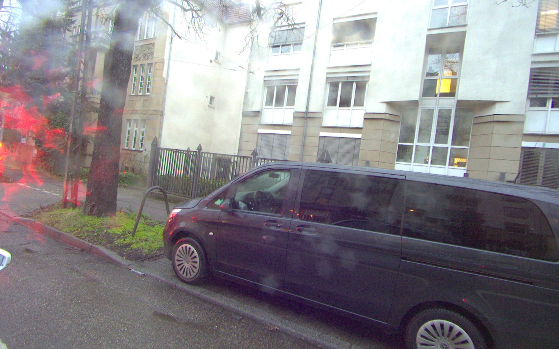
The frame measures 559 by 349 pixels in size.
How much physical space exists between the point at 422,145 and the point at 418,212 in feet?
38.4

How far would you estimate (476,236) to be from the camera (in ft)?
8.34

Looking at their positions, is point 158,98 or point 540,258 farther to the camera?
point 158,98

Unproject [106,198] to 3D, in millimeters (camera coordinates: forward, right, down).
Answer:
(6441, -3897, 355)

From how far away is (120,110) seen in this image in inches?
260

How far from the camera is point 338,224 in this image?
296cm

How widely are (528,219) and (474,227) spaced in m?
0.39

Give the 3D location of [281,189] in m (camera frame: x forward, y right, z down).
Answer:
(5.23, 0.02, 0.13)

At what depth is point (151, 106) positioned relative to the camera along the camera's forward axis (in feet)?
68.3

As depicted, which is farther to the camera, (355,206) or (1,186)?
(1,186)

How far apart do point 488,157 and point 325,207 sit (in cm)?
1152

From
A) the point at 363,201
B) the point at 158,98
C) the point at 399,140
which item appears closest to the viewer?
the point at 363,201

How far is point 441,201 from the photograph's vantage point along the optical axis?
2.73 m

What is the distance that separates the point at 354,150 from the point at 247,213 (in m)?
11.2

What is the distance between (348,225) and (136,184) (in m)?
17.1

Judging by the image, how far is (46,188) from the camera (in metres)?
11.0

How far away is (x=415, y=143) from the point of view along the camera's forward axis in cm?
1322

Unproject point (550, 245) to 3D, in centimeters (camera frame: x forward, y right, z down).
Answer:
(233, 219, 49)

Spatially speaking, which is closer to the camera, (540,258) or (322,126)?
(540,258)

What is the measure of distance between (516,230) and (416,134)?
11916 mm

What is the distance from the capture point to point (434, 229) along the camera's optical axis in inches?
107

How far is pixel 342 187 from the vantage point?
315 centimetres

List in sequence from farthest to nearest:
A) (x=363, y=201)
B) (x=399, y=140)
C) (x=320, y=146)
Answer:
(x=320, y=146) → (x=399, y=140) → (x=363, y=201)
